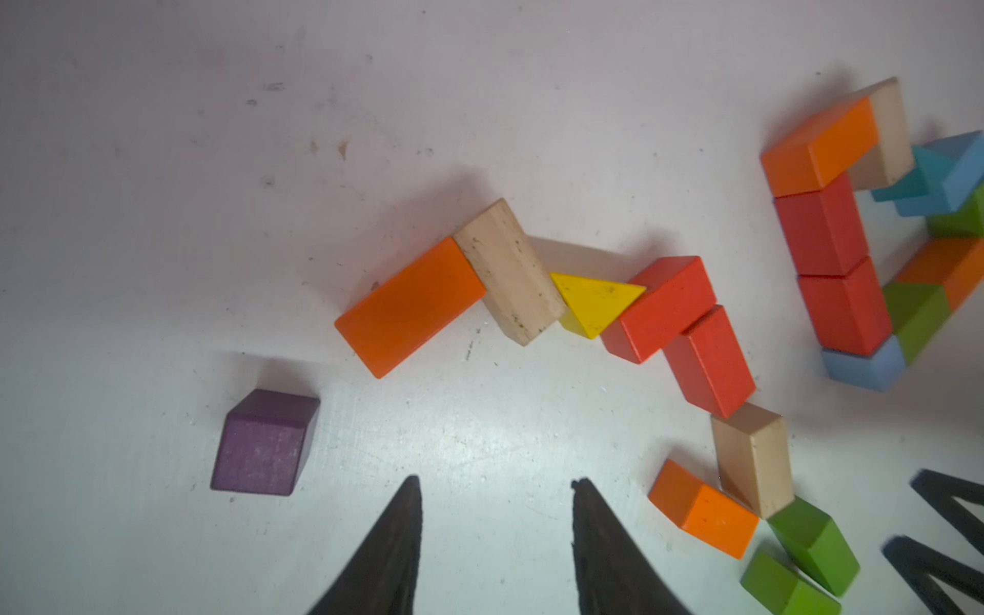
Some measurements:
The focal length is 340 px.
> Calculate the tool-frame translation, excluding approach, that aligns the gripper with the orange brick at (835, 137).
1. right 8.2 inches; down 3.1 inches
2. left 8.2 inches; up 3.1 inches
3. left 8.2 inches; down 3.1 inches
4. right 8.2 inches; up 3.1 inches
4.
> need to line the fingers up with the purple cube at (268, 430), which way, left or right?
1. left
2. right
1.
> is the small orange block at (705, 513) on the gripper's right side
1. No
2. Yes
2.
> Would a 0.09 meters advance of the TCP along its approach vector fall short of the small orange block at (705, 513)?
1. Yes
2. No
2.
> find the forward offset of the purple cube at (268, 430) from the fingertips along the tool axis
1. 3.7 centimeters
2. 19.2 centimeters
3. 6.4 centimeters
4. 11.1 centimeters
1.
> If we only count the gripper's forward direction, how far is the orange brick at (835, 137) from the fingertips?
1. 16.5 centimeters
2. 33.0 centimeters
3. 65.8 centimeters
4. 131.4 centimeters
1.
